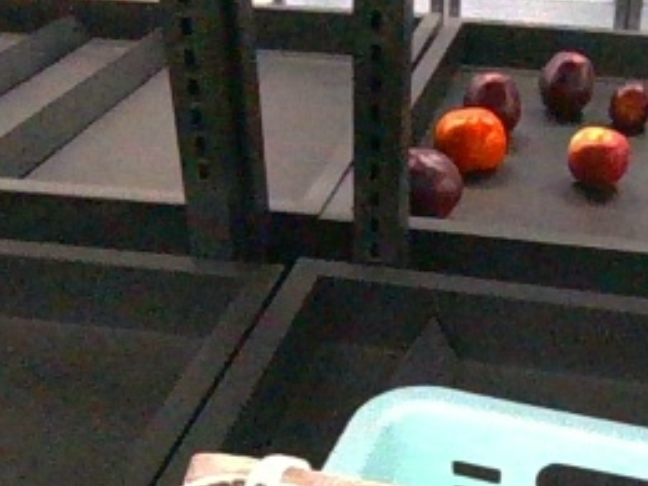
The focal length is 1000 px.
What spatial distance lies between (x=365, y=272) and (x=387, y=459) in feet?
1.32

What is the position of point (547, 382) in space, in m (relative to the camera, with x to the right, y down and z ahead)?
(0.189, 0.118, 0.824)

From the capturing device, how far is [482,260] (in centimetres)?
93.8

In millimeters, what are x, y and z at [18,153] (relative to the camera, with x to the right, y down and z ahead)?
(-374, -108, 1300)

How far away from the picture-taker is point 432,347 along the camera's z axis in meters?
0.83

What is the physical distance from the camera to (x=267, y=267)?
2.958 feet

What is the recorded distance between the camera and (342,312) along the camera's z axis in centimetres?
87.6

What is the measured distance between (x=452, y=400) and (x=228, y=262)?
0.47 m

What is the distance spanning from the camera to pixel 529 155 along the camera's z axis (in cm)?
129.9

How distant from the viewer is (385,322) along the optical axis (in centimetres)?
86.9

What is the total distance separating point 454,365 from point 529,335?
6.9cm

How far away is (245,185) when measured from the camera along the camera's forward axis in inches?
35.85

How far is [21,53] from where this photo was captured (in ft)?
5.38

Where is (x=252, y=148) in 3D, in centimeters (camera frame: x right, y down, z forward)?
(-6.1, -8.3, 91.3)

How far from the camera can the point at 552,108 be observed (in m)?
1.44
